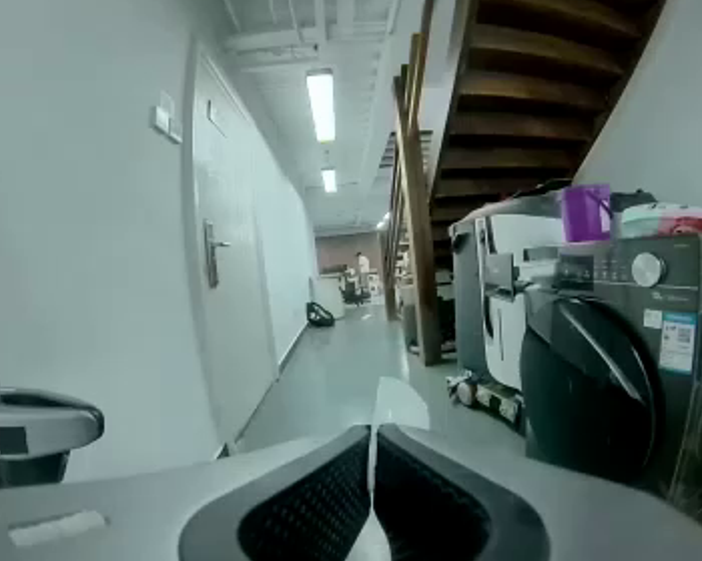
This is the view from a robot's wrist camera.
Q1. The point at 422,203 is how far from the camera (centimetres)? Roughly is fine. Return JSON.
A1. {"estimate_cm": 223}

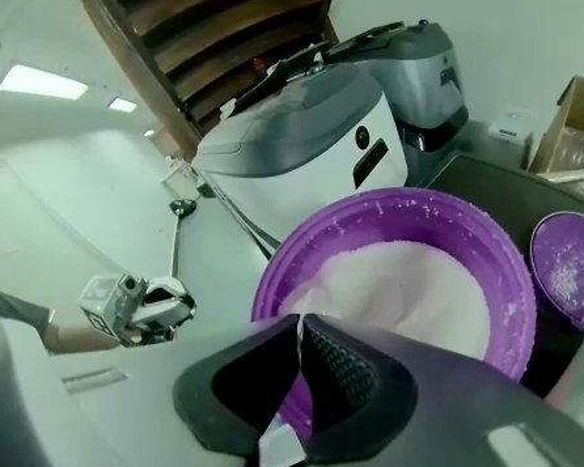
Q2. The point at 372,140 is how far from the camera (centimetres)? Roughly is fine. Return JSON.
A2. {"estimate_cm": 42}

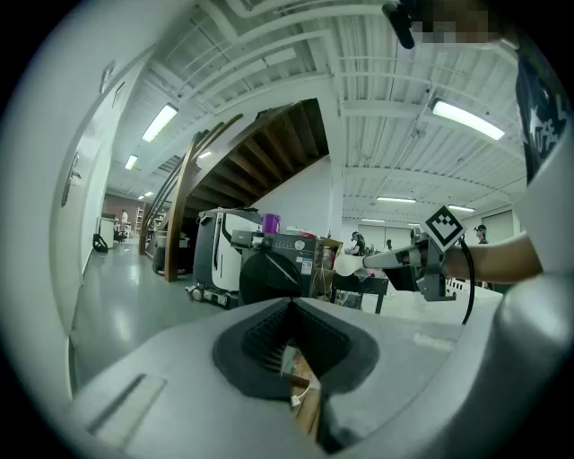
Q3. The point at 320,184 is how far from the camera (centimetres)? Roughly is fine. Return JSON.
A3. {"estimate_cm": 242}

